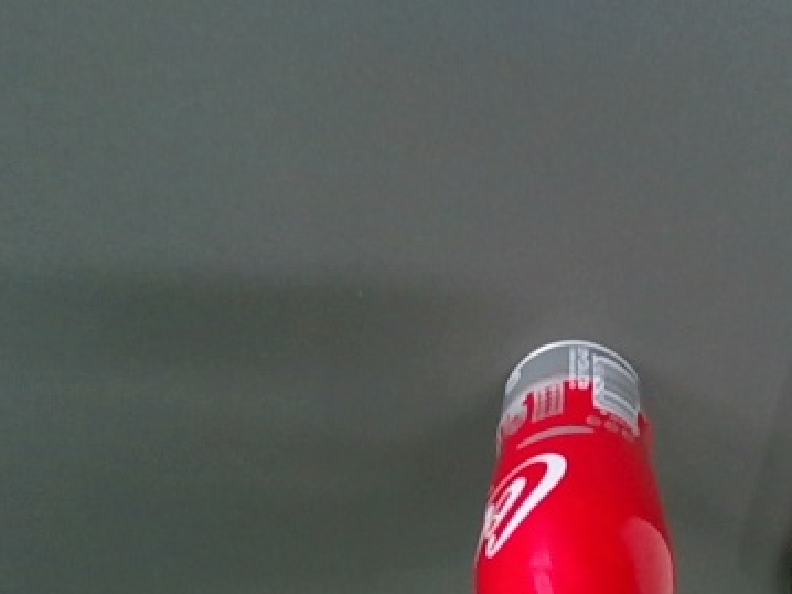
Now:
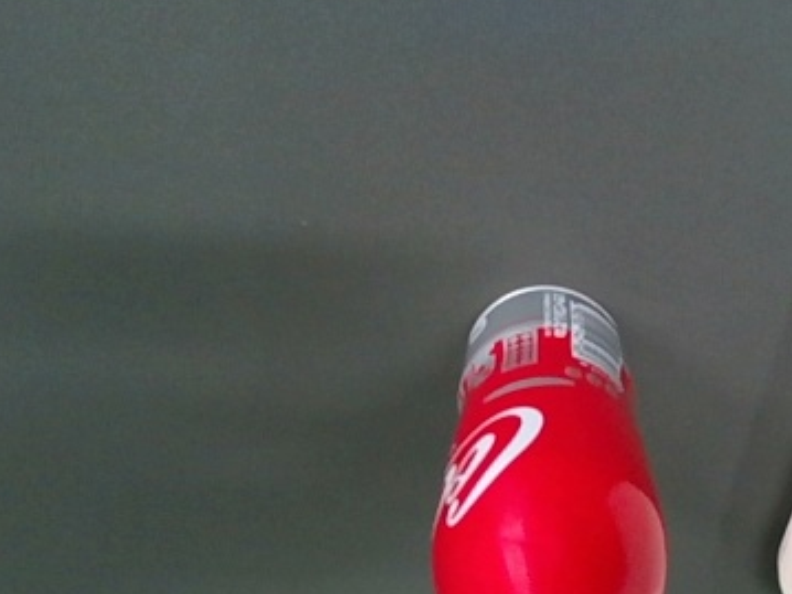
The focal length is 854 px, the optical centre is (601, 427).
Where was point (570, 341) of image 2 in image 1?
[592, 392]
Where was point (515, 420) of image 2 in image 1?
[542, 465]
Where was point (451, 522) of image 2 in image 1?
[489, 553]
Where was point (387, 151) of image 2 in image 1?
[431, 227]
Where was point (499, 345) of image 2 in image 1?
[530, 397]
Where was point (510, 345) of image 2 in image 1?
[540, 397]
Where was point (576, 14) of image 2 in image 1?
[592, 106]
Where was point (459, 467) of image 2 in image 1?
[496, 506]
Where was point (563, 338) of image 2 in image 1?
[586, 390]
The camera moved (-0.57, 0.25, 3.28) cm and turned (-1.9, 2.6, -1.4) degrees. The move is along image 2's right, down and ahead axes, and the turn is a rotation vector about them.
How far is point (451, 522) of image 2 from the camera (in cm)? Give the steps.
In image 1: (489, 553)
Lens distortion: small
Corrected for the turn = (489, 553) rotated by (1.9, -2.6, 1.4) degrees = (447, 522)
Shift in x = 447 − 451 = -4 px, too small to triangulate
Depth ≈ 17.5 cm
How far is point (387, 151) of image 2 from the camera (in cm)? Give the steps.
In image 1: (431, 227)
Lens distortion: small
Corrected for the turn = (431, 227) rotated by (1.9, -2.6, 1.4) degrees = (394, 190)
Shift in y = 190 − 151 = 39 px
Pixels from centre = 190 − 427 = -237 px
Depth = (focal length × move down − pixels from centre × move ahead) ÷ shift = (854 × 0.25 − (-237) × 3.28) ÷ 39 = (213.5 − (-777.36)) ÷ 39 = 990.86 ÷ 39 = 25.4 cm
